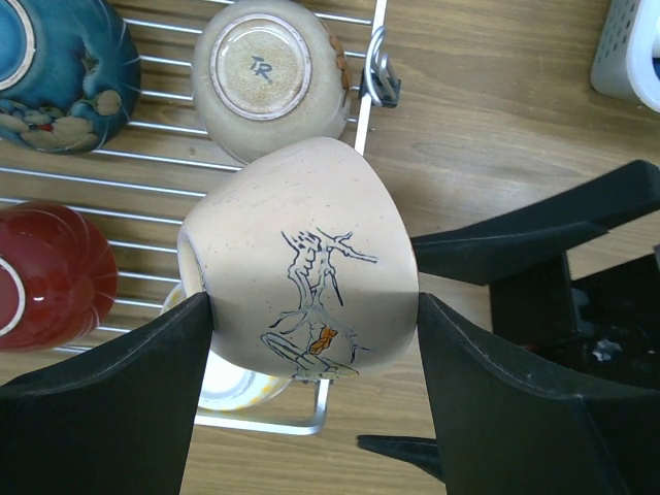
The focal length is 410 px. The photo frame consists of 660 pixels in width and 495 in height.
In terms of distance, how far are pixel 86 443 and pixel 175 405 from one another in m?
0.040

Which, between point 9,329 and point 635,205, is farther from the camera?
point 9,329

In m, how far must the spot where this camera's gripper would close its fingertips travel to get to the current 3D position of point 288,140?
0.143

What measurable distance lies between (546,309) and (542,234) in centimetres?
3.9

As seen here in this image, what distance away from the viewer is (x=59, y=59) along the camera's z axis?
239mm

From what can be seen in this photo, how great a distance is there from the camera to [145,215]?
0.356 m

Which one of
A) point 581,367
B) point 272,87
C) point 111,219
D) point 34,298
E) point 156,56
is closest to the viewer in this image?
point 581,367

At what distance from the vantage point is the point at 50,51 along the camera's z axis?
235mm

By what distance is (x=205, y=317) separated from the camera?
0.450ft

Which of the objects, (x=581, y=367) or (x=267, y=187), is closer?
(x=267, y=187)

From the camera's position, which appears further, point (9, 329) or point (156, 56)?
point (156, 56)

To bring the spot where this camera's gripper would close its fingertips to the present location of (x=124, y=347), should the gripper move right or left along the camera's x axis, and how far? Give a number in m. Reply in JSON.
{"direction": "left", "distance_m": 0.043}

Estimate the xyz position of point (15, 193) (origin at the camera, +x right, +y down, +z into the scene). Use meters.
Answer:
(-0.278, -0.052, 0.351)

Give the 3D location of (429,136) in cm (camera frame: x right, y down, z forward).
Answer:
(8.4, -10.1, 35.1)

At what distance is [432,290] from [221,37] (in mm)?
266

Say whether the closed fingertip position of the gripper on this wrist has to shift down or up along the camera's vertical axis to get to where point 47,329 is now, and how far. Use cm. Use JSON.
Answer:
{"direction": "down", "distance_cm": 3.5}

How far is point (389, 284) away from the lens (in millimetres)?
139

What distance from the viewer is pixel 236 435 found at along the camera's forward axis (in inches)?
15.62

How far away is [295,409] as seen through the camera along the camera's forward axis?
393 millimetres

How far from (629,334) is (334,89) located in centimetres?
20.5

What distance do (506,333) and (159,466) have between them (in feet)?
0.568

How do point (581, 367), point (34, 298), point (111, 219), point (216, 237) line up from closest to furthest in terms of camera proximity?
point (216, 237) < point (581, 367) < point (34, 298) < point (111, 219)

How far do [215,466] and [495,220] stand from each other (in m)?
0.370

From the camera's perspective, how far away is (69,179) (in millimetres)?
350

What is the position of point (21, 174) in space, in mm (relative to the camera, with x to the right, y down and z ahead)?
(-272, -68, 348)

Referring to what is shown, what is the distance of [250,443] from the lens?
1.308 ft

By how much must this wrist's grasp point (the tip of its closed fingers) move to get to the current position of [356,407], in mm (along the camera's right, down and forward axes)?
(30, 134, 245)
